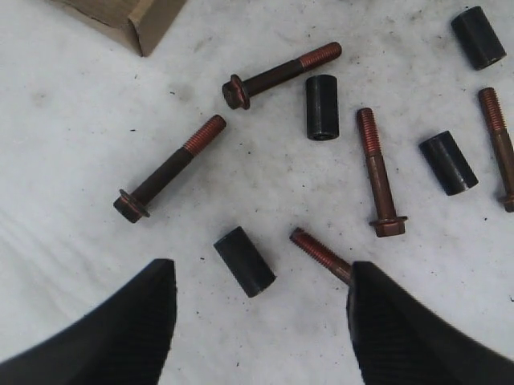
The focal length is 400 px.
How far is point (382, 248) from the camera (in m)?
0.222
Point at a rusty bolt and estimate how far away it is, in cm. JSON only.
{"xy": [320, 252], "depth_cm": 21.1}
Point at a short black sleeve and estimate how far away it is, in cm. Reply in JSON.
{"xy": [244, 261], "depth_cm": 20.1}
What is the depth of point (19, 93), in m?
0.218
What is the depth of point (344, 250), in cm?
22.0
